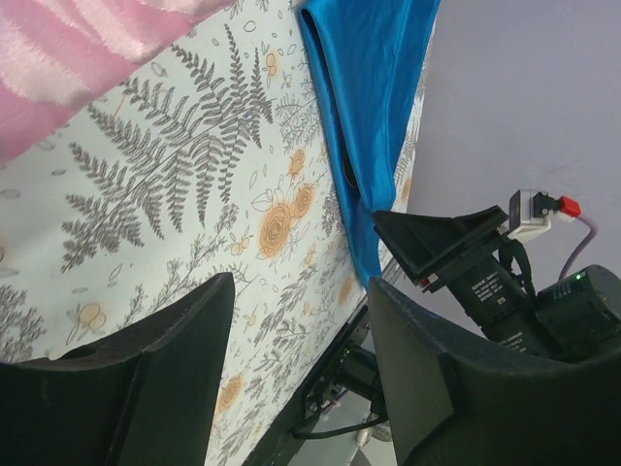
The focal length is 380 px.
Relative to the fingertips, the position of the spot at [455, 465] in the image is lower.
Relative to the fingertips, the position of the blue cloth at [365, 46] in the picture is higher.
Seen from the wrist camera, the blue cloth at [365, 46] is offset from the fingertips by 5.5 cm to the right.
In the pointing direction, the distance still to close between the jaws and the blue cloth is 26.2 cm.
